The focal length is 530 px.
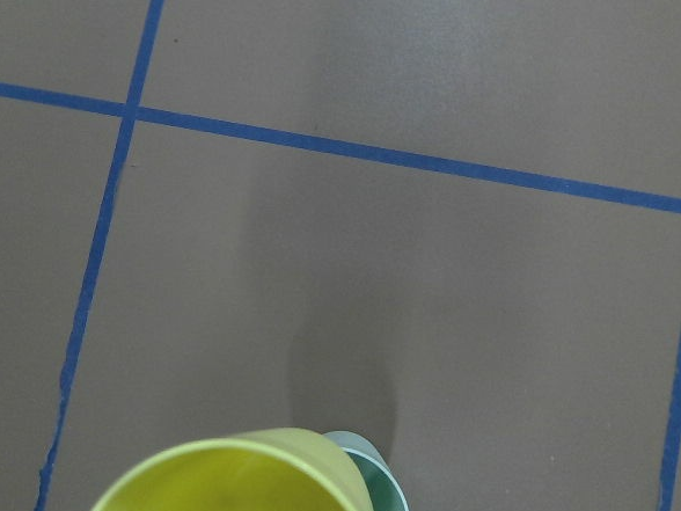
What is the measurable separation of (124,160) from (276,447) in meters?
0.286

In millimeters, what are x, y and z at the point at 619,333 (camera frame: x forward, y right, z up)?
(361, 186, -52)

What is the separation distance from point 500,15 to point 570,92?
7.3 centimetres

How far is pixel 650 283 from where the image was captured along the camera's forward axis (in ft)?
1.190

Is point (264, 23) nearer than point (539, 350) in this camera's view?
No

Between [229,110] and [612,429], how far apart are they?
13.37 inches

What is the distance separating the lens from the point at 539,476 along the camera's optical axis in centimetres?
35.4

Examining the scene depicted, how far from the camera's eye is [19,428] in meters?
0.366

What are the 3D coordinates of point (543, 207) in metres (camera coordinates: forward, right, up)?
(0.369, 0.139, 0.033)

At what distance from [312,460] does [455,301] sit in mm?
223

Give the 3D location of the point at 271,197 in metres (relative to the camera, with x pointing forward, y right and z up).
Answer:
(0.375, -0.048, 0.041)

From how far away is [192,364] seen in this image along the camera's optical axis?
36.7 centimetres

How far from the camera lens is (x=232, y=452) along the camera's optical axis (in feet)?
0.605

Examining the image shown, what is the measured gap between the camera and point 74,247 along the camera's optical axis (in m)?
0.376

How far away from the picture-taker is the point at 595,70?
0.375 meters

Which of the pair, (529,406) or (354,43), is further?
(354,43)

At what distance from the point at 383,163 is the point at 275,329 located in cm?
13.8

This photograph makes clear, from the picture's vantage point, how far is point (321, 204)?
37.3 centimetres

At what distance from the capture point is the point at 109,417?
36.5cm

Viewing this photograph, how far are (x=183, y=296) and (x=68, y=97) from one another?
0.169 m
